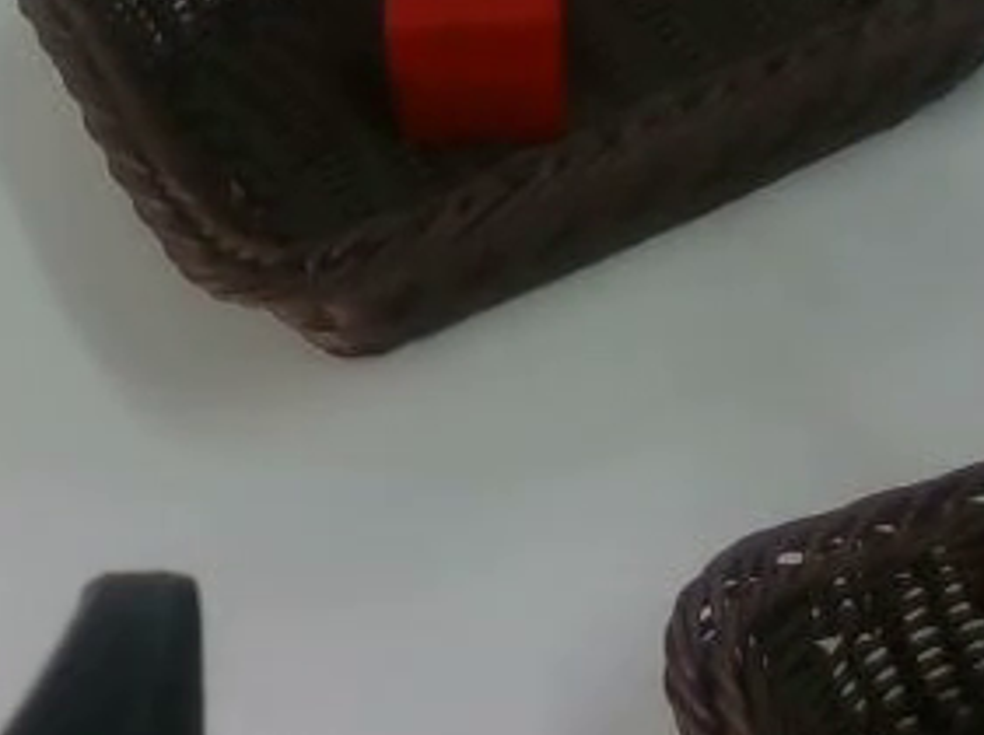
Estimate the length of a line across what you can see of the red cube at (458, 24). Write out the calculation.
True size: about 5.0 cm
Edges: (382, 28), (564, 20)
Size in pixels = sqrt((564 - 382)^2 + (28 - 20)^2) = 182 px
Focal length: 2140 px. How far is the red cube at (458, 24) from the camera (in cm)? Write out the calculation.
Depth = focal length * true size / size in pixels = 2140 * 5.0 / 182 = 58.8 cm
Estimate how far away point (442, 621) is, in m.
0.543
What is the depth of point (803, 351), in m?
0.583
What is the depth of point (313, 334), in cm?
59.8
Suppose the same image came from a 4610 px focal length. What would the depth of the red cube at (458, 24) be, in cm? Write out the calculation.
Depth = focal length * true size / size in pixels = 4610 * 5.0 / 182 = 126.6 cm
